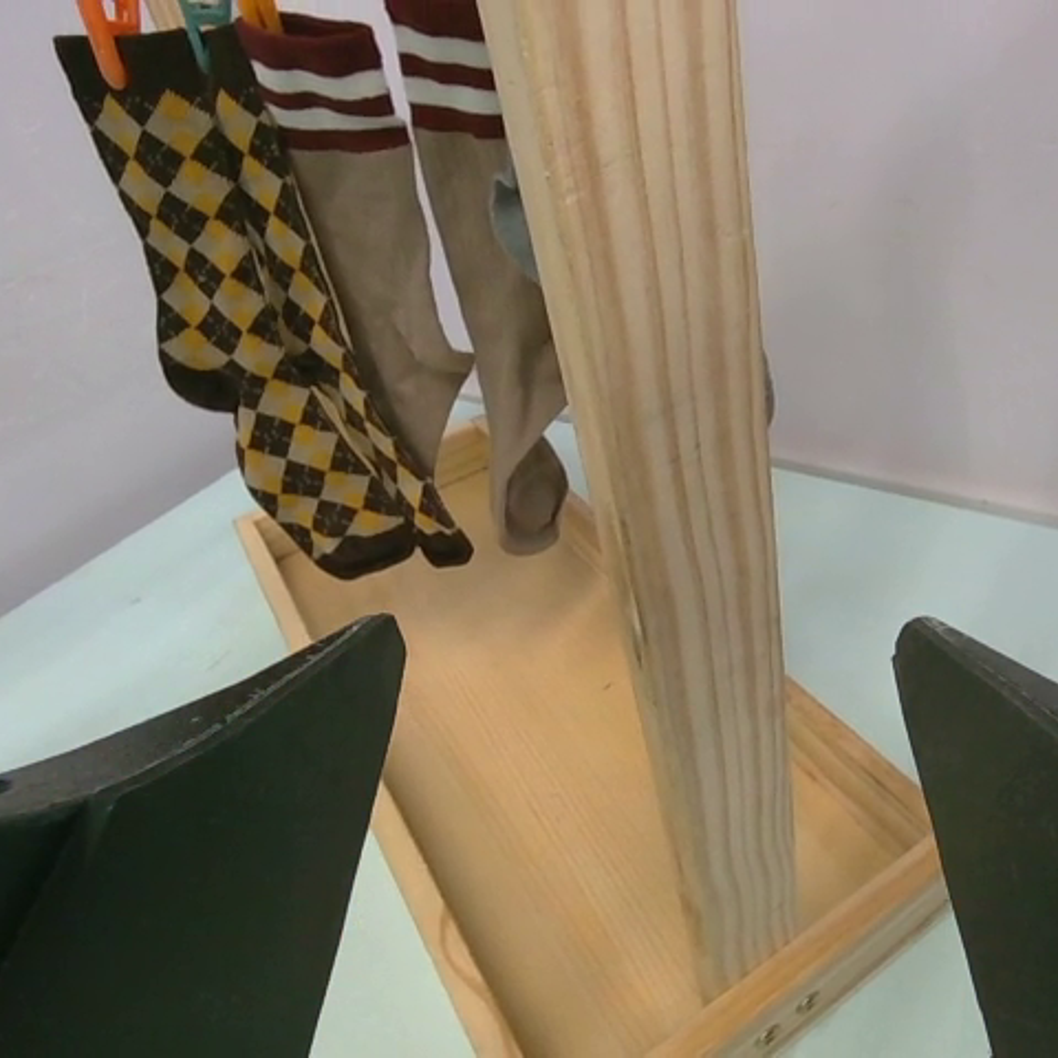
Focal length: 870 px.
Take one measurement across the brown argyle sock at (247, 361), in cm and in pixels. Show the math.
Real span ≈ 27.4 cm
Edges: (122, 91), (348, 577)
Apparent span = √((348 − 122)² + (577 − 91)²) = 536 px
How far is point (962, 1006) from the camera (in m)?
0.394
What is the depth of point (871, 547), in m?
0.662
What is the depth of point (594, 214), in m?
0.167
